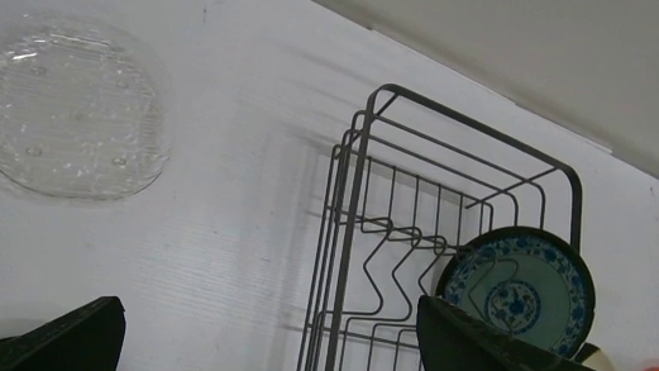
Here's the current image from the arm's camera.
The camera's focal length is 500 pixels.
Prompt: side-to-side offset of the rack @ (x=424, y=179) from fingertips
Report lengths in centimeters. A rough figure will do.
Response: Right 16 cm

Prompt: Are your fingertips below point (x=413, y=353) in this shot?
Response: No

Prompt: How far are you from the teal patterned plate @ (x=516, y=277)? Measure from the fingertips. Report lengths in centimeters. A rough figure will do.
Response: Approx. 39 cm

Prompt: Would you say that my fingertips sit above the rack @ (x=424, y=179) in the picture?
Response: No

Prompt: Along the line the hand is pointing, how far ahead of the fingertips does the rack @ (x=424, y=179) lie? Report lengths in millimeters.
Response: Approx. 319 mm

